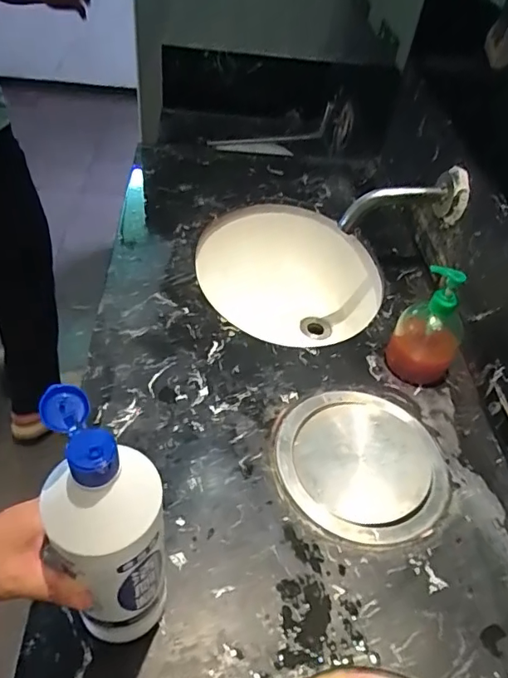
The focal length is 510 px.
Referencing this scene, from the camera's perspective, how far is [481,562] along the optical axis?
543 mm

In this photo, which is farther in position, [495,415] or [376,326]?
[376,326]

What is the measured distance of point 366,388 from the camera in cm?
69.4

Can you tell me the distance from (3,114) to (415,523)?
103.2cm

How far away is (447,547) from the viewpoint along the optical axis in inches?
21.63

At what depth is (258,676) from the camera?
0.45m

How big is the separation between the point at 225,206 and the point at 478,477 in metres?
0.62

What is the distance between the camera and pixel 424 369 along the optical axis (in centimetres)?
70.4

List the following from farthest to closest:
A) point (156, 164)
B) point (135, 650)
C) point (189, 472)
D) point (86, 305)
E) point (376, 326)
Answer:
point (86, 305)
point (156, 164)
point (376, 326)
point (189, 472)
point (135, 650)

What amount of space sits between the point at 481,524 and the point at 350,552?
0.513ft

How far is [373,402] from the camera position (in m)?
0.67

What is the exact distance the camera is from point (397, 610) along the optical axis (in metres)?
0.50

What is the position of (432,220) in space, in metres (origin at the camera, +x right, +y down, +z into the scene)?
(0.304, -0.202, 0.880)

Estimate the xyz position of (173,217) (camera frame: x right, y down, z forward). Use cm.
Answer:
(-15.2, -22.8, 96.4)

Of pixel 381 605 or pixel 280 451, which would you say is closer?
pixel 381 605

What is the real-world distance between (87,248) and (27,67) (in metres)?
0.94

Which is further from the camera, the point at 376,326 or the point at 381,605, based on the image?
the point at 376,326

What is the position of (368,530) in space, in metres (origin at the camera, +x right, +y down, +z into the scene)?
(0.123, 0.206, 0.555)

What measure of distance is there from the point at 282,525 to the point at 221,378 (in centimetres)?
20.8

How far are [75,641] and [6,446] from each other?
3.618 feet

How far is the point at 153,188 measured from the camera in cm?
105.2

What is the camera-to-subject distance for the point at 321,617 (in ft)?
1.61

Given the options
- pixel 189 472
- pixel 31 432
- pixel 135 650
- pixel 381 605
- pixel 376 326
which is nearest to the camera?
pixel 135 650
